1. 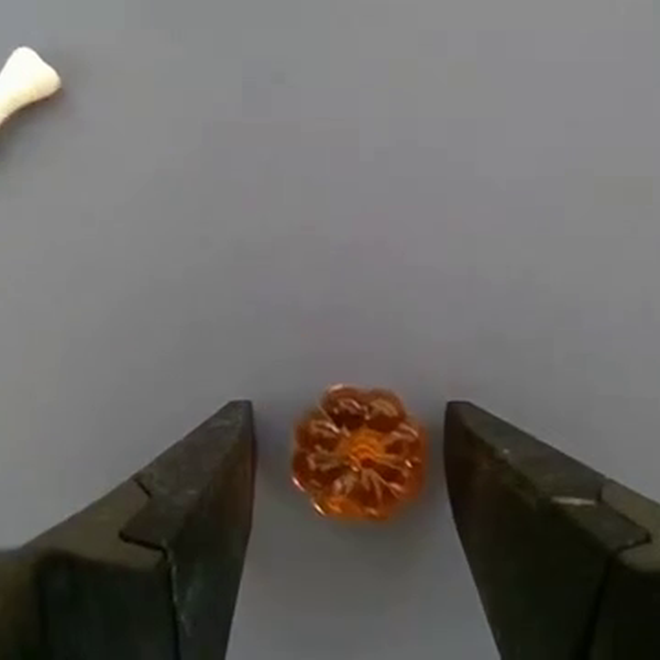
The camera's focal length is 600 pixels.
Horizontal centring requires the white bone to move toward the right.
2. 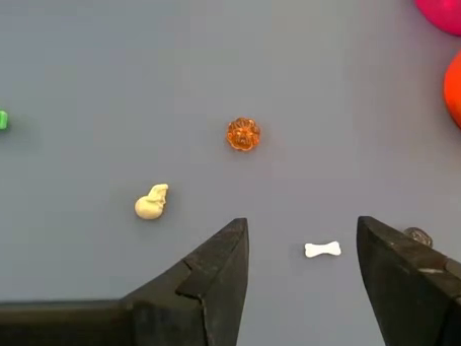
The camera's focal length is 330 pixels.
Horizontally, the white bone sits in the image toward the right.
